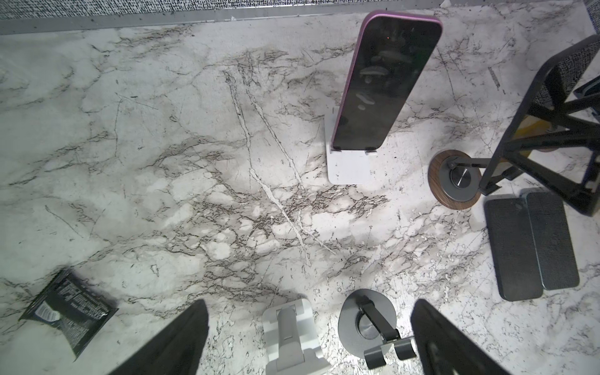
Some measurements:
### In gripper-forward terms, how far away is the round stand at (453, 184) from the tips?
About 23.7 centimetres.

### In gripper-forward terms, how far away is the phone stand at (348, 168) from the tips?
About 23.8 centimetres.

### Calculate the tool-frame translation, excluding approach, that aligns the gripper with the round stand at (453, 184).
Right 23.1 centimetres / down 5.0 centimetres.

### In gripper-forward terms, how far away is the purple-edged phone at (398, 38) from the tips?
About 15.2 centimetres.

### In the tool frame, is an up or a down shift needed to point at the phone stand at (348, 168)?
Down.

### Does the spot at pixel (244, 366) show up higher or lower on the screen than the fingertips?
Lower.

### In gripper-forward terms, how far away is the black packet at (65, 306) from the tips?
About 9.9 centimetres.

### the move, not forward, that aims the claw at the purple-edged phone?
Right 7.9 centimetres / up 11.7 centimetres.

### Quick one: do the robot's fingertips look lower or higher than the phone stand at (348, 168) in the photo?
Lower.

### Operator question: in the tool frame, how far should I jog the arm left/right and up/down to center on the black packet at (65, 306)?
Left 27.1 centimetres / down 12.4 centimetres.

